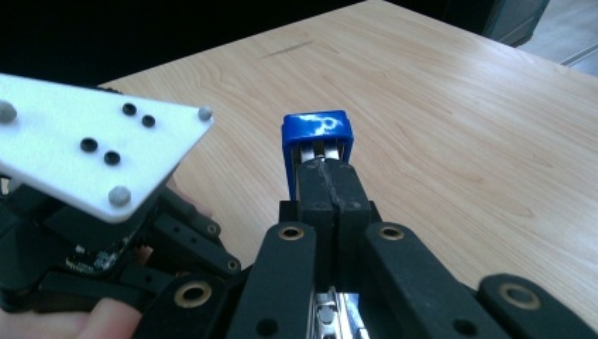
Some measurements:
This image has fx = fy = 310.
the spot at (144,79) observed depth: 39 centimeters
the spot at (453,238) depth estimate: 22 centimeters
depth at the spot at (522,58): 39 centimeters
deeper object, the spot at (147,280) vs the spot at (19,93): the spot at (147,280)
estimated depth of the spot at (224,103): 35 centimeters
the spot at (76,120) camera depth: 9 centimeters
dist the spot at (19,93) to the spot at (144,79): 34 centimeters
Euclidean the spot at (147,280)–the spot at (224,103): 25 centimeters
